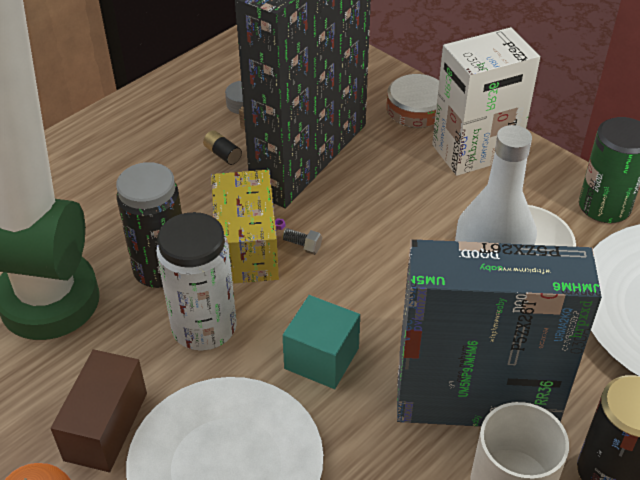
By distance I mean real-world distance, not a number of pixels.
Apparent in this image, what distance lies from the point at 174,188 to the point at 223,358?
0.193m

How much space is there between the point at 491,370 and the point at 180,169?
537 mm

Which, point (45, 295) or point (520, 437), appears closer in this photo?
point (520, 437)

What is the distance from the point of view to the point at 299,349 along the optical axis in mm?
973

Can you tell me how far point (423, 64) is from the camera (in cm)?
263.0

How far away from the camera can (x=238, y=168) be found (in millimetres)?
1239

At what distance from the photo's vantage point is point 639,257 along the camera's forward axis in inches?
43.84

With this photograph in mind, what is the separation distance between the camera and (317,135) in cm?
118.0

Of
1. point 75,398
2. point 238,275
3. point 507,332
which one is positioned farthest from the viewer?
point 238,275

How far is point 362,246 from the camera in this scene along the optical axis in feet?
3.740

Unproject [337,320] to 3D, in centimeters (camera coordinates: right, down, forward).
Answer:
(1.8, 8.5, 98.2)

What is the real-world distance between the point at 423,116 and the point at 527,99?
0.155 metres

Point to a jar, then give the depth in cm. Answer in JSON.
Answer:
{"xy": [146, 215], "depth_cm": 100.2}

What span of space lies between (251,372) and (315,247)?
0.607 feet

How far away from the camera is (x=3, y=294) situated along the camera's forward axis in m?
1.043

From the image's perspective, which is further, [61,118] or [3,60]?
[61,118]

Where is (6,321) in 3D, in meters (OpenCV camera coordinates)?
(-0.347, 0.090, 1.034)

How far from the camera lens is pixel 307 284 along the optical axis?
109.8cm
